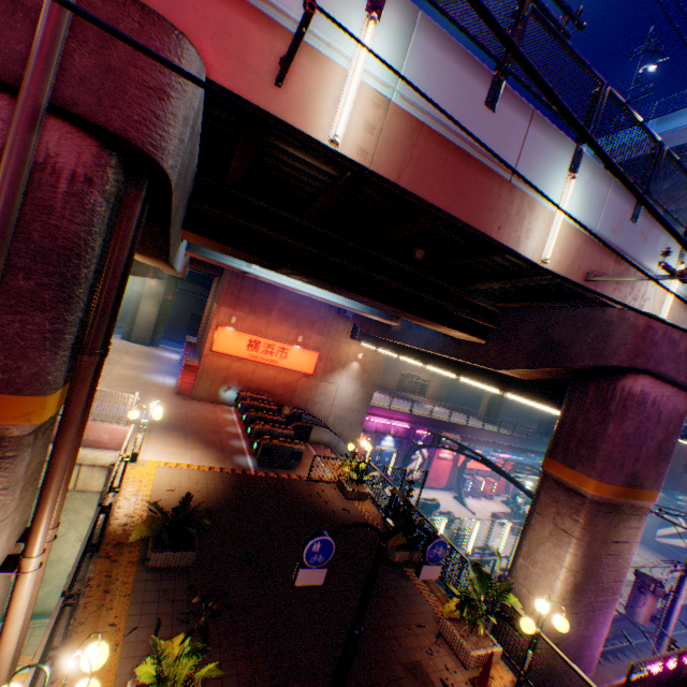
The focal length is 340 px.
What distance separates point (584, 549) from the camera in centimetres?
852

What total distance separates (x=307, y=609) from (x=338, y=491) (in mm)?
6494

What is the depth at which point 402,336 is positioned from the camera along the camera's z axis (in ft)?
52.5

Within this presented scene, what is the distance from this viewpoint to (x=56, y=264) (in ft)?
11.6

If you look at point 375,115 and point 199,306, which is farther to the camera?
point 199,306

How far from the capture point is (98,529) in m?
8.71

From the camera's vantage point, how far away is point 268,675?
21.1 ft

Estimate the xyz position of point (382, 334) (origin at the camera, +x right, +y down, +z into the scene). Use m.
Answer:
(2.00, -0.47, 17.56)

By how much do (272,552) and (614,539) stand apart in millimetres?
9190

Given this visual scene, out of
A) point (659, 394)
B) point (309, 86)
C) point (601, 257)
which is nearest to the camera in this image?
point (309, 86)

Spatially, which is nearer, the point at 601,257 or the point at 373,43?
the point at 373,43

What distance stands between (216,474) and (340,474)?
5.12m

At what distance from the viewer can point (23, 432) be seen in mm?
3742

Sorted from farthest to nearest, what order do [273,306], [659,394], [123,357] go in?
1. [123,357]
2. [273,306]
3. [659,394]

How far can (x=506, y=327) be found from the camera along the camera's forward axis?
36.2 feet

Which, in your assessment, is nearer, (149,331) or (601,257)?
(601,257)

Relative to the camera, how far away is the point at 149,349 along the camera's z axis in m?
30.0

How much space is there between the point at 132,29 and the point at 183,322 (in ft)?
141

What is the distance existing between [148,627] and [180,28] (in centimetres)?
981

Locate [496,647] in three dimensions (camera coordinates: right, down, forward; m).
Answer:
(3.64, 7.25, 8.18)

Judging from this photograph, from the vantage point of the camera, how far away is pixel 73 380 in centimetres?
416

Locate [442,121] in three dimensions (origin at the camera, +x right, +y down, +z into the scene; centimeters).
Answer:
(168, -375, 582)

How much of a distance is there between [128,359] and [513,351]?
2528 cm
